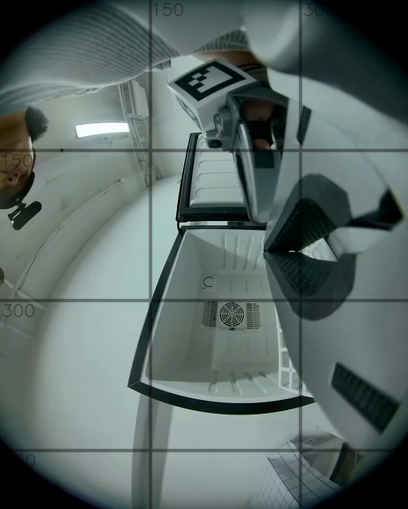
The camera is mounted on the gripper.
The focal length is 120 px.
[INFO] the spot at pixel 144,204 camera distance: 1.91 m
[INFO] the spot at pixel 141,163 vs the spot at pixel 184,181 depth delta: 2.02 m
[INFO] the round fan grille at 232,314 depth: 0.37 m
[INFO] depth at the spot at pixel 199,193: 0.33 m
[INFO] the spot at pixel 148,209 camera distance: 1.73 m
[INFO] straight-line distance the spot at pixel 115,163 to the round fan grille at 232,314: 2.97 m
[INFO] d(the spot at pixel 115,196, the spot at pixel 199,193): 2.45 m
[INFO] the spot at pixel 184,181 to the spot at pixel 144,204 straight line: 1.97 m
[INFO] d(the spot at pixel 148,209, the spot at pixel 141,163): 1.81 m
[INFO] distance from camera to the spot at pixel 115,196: 1.87 m
